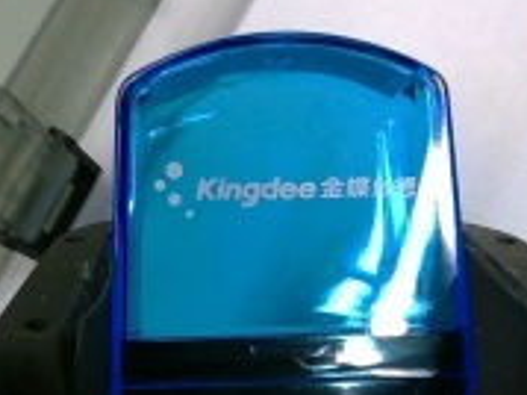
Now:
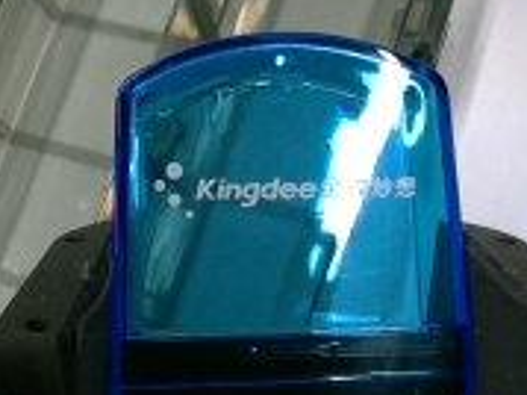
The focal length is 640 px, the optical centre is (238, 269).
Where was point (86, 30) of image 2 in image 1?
out of view
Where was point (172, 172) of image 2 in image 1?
moved
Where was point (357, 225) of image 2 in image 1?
moved
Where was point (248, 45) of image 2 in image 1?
on the gripper
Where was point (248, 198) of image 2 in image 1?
moved
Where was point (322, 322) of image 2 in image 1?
moved
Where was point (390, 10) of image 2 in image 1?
out of view
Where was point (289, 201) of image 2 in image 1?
moved
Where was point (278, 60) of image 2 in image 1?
moved
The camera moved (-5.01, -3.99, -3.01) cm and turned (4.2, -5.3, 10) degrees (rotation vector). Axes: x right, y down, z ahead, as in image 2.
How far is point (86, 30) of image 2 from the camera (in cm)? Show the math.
In image 1: out of view, so can't triangulate
Depth ≈ 23.1 cm
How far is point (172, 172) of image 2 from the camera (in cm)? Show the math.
In image 1: it moved, so can't triangulate
Depth ≈ 8.4 cm
